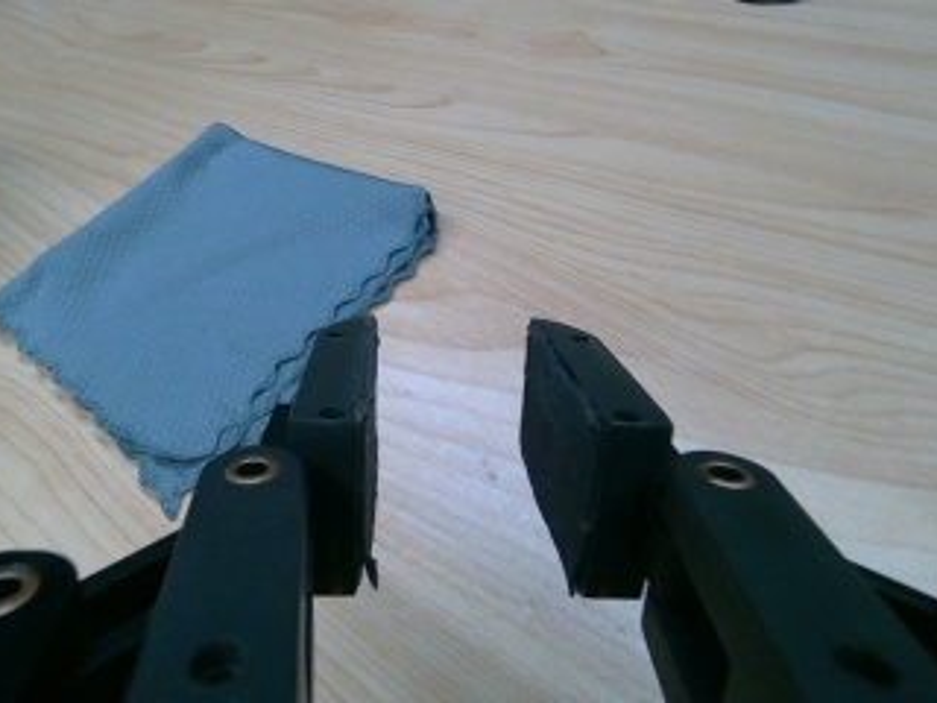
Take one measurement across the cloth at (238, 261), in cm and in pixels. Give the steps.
Real size: about 13.0 cm
Edges: (83, 404), (338, 171)
Apparent size = sqrt((338 - 83)^2 + (404 - 171)^2) = 345 px
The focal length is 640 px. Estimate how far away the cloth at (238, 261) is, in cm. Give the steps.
Depth = focal length * real size / apparent size = 640 * 13.0 / 345 = 24.1 cm
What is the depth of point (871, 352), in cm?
17.2
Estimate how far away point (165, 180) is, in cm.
27.1
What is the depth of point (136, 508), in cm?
17.7
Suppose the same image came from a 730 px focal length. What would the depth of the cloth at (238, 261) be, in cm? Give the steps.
Depth = focal length * real size / apparent size = 730 * 13.0 / 345 = 27.5 cm
